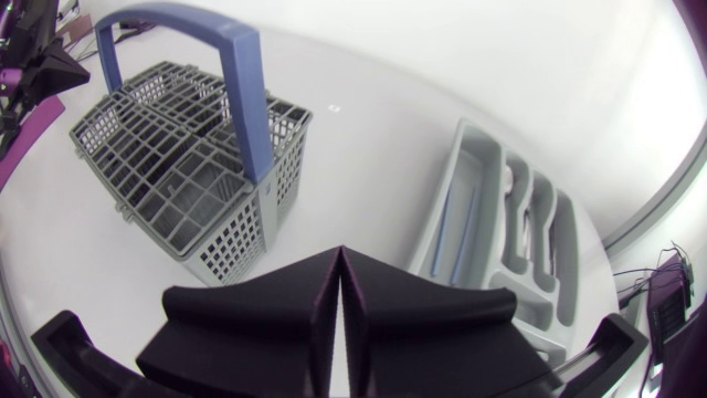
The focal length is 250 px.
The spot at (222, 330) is nineteen centimetres above the table.
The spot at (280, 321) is nineteen centimetres above the table.
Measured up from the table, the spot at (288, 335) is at nineteen centimetres.
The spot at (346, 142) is zero centimetres above the table.
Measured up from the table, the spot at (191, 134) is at twelve centimetres.
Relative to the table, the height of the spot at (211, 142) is twelve centimetres.
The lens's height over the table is twenty-four centimetres.
